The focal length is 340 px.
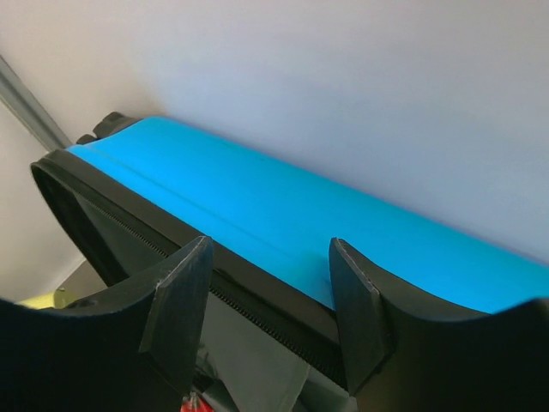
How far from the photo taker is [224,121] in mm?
254

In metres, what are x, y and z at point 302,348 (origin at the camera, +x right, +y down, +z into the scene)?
(0.010, 0.056, 0.131)

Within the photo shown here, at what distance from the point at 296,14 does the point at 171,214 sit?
122 mm

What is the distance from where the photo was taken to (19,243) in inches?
22.46

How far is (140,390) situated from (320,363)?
0.236 ft

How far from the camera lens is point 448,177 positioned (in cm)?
17.7

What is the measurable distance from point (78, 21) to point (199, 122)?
0.431 feet

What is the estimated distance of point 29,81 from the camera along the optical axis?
0.430 metres

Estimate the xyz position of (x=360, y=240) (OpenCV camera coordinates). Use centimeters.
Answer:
(4.5, 1.9, 17.8)

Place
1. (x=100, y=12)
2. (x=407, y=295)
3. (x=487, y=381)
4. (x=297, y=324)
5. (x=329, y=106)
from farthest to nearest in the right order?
1. (x=100, y=12)
2. (x=329, y=106)
3. (x=297, y=324)
4. (x=407, y=295)
5. (x=487, y=381)

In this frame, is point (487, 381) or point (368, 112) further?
point (368, 112)

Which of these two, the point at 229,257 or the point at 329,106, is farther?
the point at 329,106

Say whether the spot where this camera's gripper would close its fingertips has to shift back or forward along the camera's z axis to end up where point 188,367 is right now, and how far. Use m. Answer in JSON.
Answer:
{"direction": "back", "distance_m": 0.038}

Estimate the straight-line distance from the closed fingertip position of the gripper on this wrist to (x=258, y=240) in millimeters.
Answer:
24

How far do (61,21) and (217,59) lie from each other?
18.1 cm

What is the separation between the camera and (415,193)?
19.7 cm

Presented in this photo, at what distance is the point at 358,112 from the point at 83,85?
12.26 inches

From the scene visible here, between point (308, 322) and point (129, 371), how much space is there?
0.080 metres

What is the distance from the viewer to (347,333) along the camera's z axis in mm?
113

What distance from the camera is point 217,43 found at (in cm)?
20.4

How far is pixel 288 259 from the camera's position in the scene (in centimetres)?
16.3

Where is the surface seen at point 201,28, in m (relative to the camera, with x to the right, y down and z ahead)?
(-0.046, -0.108, 0.203)

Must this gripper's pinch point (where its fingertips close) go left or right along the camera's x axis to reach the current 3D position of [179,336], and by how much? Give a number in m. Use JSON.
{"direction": "left", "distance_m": 0.026}

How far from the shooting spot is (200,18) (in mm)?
199

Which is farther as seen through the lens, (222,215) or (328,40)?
(222,215)

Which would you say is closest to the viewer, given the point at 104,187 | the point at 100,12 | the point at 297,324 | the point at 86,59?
the point at 297,324

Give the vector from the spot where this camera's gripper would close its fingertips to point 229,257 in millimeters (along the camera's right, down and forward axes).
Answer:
(-19, 7, 11)
